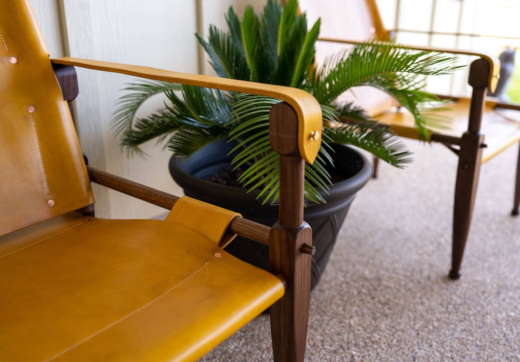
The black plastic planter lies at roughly 119.3 cm from the camera.
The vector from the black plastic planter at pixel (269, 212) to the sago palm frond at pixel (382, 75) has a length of 34.2 cm.
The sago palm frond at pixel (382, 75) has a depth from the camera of 122.3 cm.
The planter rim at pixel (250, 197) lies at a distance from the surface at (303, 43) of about 33.2 cm.
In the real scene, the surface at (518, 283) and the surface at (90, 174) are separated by 98.5 cm, point to point.
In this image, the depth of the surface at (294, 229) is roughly 94.7 cm.
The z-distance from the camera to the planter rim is 117.5 cm.
